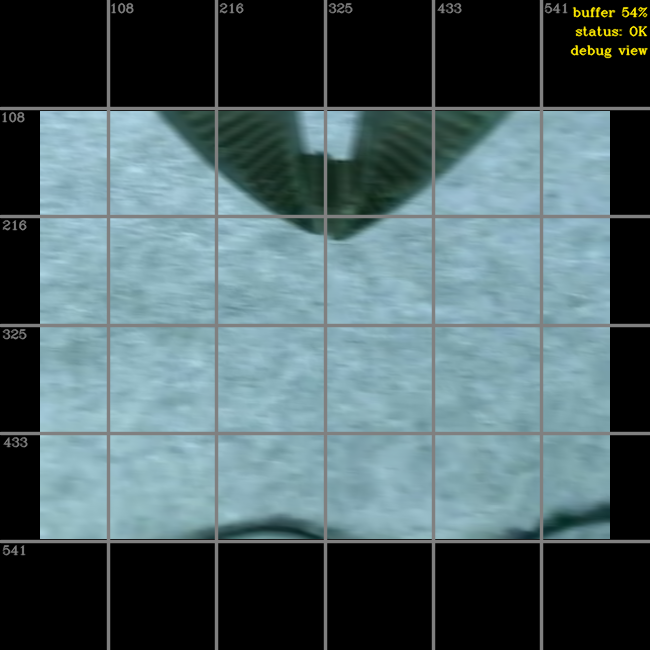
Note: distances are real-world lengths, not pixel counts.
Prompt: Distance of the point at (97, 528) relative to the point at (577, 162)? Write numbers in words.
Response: Twenty-three centimetres

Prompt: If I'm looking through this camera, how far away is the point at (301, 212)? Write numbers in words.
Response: Twelve centimetres

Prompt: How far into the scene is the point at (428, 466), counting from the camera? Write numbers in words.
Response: Twenty centimetres

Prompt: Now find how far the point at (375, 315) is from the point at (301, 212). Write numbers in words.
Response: Eight centimetres

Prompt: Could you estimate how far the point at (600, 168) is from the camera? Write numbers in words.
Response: Twenty centimetres

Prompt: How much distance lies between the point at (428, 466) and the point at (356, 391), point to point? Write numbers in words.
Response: Four centimetres

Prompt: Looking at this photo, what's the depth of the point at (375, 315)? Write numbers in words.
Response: Nineteen centimetres

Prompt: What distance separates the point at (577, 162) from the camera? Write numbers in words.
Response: Twenty centimetres

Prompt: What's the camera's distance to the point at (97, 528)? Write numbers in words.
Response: Eighteen centimetres

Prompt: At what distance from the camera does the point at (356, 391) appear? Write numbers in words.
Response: Nineteen centimetres

